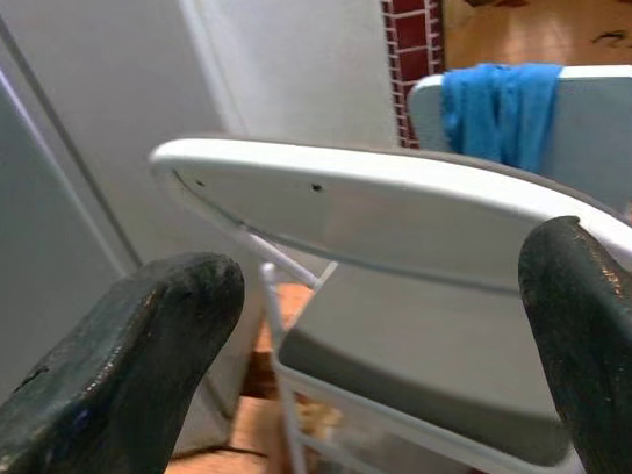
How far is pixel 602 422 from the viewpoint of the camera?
0.07 m

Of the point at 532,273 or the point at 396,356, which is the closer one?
the point at 532,273

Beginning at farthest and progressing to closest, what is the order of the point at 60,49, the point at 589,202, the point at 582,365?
the point at 60,49 > the point at 589,202 > the point at 582,365

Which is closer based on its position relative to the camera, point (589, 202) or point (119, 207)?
point (589, 202)

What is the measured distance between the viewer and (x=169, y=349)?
7.5cm

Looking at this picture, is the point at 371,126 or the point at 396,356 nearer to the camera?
the point at 396,356

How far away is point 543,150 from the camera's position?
60.4 centimetres

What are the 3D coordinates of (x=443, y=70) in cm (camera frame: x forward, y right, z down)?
(72.7, 19.9, -26.0)

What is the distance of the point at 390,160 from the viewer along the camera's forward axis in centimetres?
28.3

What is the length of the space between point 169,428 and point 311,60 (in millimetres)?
771

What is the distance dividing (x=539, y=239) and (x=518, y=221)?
0.604 ft

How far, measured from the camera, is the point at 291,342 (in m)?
0.63

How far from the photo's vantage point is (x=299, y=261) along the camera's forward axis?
0.70 metres

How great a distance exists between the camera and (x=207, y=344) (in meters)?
0.09

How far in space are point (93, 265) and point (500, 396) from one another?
0.47m

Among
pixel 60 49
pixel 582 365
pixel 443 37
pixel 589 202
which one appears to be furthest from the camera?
pixel 443 37

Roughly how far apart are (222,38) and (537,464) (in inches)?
29.57

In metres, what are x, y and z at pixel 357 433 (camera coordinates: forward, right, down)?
(0.869, 0.077, 0.367)

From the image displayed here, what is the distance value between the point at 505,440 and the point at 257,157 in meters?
0.39

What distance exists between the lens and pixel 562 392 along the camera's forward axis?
8.1 cm

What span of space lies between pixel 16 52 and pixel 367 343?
0.48m

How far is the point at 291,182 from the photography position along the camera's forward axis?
332 millimetres

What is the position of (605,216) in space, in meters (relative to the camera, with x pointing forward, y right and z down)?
(0.230, 0.146, -0.010)
